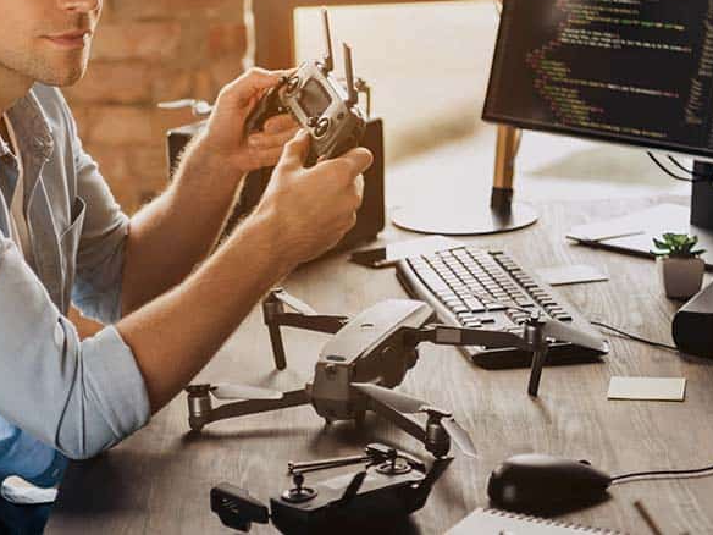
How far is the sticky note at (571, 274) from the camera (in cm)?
177.2
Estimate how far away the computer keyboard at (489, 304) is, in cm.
164.6
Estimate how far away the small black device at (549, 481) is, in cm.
112.9
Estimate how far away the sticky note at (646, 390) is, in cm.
137.7
